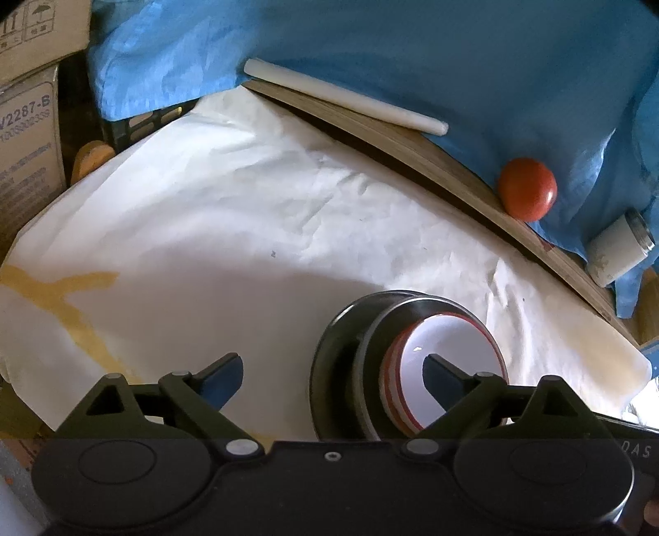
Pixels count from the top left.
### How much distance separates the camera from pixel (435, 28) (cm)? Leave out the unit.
22.1

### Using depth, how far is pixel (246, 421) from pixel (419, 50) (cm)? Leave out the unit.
37.4

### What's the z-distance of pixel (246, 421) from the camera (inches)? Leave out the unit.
7.4

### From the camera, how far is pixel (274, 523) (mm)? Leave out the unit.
39

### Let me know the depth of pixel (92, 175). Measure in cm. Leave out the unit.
19.2

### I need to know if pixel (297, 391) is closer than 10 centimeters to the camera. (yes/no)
no

